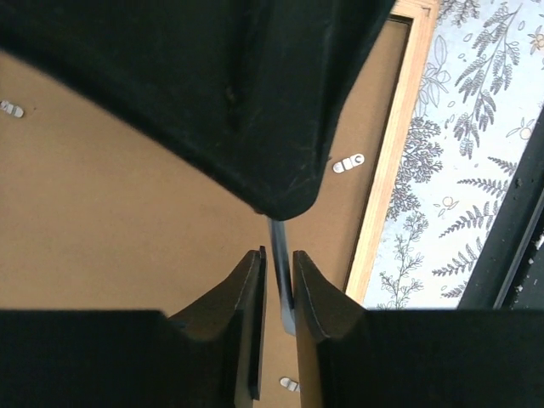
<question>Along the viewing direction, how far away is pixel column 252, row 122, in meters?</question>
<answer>0.066</answer>
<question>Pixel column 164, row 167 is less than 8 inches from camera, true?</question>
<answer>No</answer>
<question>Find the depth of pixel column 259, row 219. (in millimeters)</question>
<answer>288</answer>
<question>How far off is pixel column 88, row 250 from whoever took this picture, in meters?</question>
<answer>0.309</answer>
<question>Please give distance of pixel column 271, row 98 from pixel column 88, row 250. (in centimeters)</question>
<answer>29.4</answer>
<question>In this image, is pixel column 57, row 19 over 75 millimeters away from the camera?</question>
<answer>No</answer>
